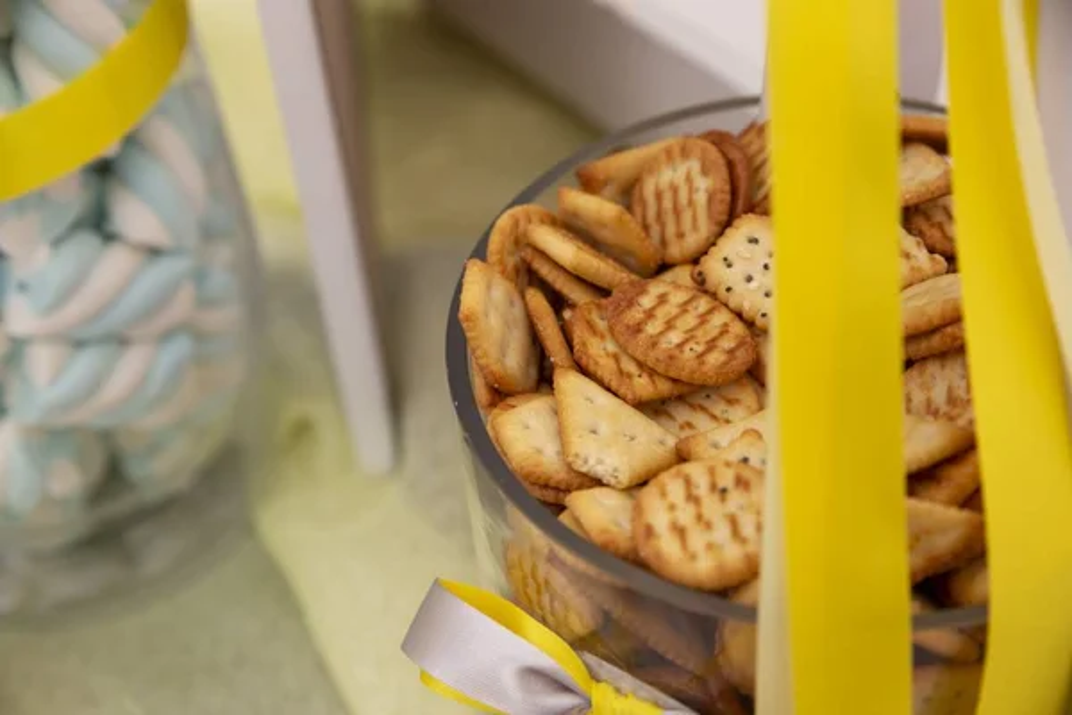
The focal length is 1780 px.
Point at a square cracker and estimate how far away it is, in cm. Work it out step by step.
Pixel: (497, 329)
Edges: (472, 260), (520, 392)
Span in pixels = √((520 − 472)² + (392 − 260)²) = 140 px
Real span ≈ 4.1 cm
Depth = focal length × real span ÷ span in pixels = 1780 × 4.1 ÷ 140 = 52.1 cm
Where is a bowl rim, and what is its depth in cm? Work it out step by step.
Pixel: (526, 497)
Edges: (536, 181), (686, 610)
Span in pixels = √((686 − 536)² + (610 − 181)²) = 454 px
Real span ≈ 12.2 cm
Depth = focal length × real span ÷ span in pixels = 1780 × 12.2 ÷ 454 = 47.8 cm
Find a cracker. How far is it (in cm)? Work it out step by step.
Pixel: (681, 333)
Edges: (608, 301), (753, 361)
Span in pixels = √((753 − 608)² + (361 − 301)²) = 157 px
Real span ≈ 4.5 cm
Depth = focal length × real span ÷ span in pixels = 1780 × 4.5 ÷ 157 = 51.0 cm
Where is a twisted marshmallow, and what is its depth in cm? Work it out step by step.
Pixel: (102, 383)
Edges: (8, 386), (197, 379)
Span in pixels = √((197 − 8)² + (386 − 379)²) = 189 px
Real span ≈ 7.1 cm
Depth = focal length × real span ÷ span in pixels = 1780 × 7.1 ÷ 189 = 66.9 cm
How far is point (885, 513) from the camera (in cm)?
41.1
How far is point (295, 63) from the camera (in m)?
0.690
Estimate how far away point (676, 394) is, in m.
0.511
